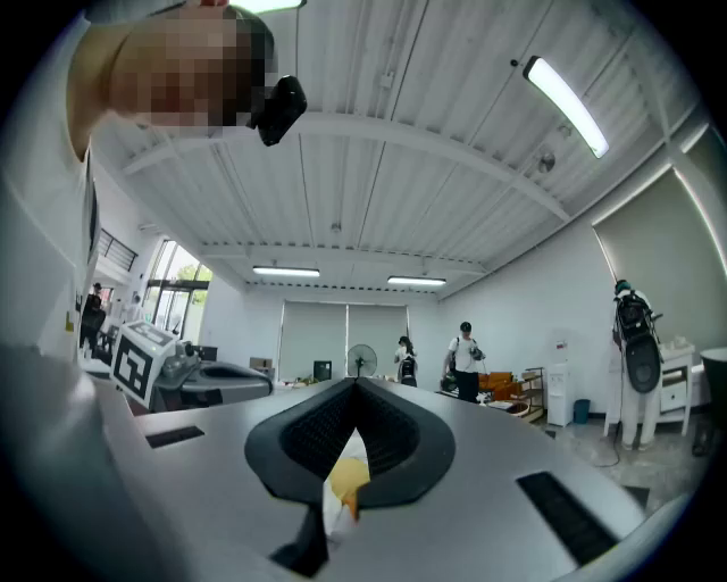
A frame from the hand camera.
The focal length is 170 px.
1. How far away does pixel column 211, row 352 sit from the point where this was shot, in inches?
107.2 in.
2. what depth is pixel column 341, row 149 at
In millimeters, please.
1232 mm.
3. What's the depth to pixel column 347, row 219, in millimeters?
Pixel column 347, row 219 sits about 2133 mm away.
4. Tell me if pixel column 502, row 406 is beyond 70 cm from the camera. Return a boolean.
True
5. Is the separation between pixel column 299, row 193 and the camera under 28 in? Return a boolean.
False
